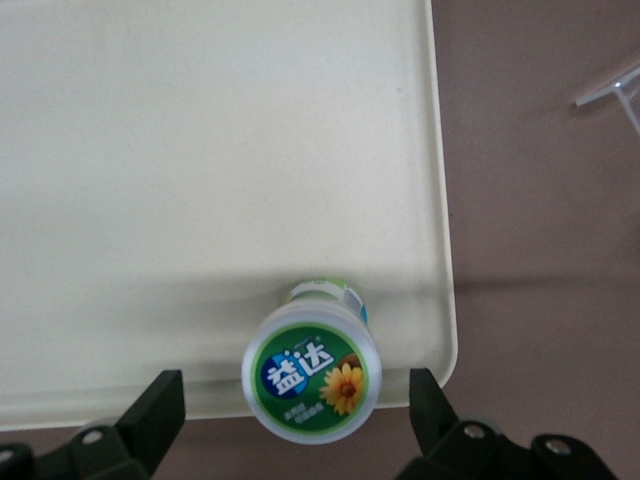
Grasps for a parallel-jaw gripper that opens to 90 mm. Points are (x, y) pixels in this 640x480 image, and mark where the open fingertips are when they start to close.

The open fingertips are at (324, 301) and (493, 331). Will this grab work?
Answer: No

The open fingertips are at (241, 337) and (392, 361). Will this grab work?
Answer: Yes

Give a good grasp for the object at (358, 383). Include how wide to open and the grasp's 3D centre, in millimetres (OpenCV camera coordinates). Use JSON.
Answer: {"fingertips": [[234, 331], [398, 367]], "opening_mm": 78, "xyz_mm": [-4, 51, 178]}

